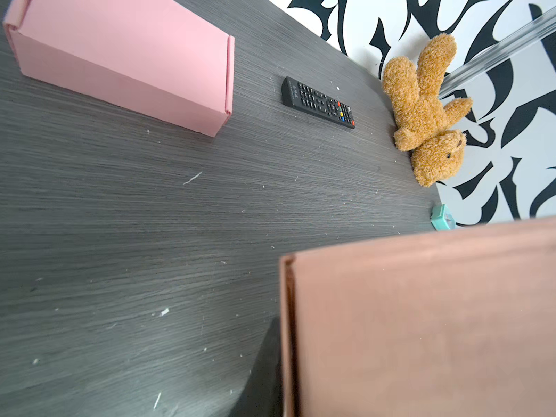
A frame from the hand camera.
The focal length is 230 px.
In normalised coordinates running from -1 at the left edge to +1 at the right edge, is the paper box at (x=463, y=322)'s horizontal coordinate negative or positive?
positive
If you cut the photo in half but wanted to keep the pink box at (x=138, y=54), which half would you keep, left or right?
left
